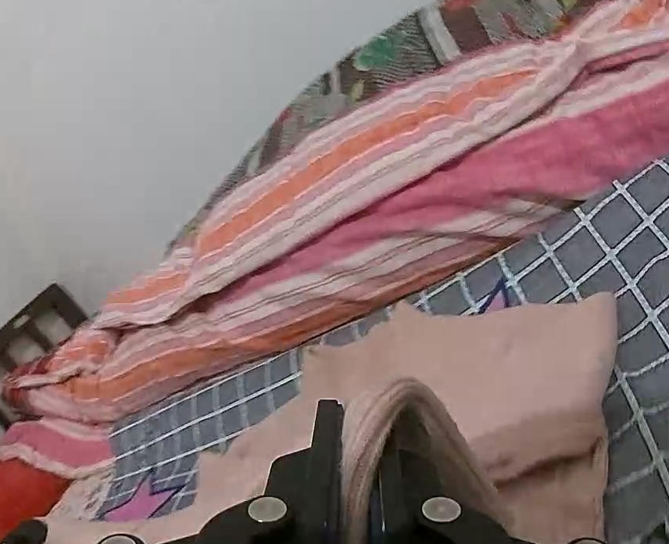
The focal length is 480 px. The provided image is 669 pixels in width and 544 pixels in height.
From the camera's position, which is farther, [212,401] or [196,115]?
[196,115]

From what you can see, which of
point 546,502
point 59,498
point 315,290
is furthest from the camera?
point 59,498

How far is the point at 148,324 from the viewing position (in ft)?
2.271

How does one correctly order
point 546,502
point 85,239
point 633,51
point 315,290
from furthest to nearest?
point 85,239 > point 315,290 > point 633,51 > point 546,502

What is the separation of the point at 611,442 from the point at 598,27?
380mm

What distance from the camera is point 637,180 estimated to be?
33.3cm

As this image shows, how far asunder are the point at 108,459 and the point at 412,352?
0.624m

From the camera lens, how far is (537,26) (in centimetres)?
46.5

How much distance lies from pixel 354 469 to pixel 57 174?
1213 millimetres

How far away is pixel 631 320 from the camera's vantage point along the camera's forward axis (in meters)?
0.290

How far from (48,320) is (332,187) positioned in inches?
44.71

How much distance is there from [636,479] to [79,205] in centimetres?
121.0

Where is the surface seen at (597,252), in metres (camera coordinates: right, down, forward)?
(0.210, -0.018, 0.347)

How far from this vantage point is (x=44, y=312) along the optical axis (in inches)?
48.33

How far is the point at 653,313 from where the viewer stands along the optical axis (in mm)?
277

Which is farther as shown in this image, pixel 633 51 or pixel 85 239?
pixel 85 239

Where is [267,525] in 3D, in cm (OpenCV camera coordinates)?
(-1.3, 4.6, 7.9)

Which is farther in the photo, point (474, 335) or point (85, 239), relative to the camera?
point (85, 239)

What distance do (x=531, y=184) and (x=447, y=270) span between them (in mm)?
125

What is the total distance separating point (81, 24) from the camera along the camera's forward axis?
0.837m

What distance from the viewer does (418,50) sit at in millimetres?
529

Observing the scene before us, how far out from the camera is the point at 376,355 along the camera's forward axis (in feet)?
1.480

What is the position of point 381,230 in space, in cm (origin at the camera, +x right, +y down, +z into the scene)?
(4.7, -4.1, 48.0)
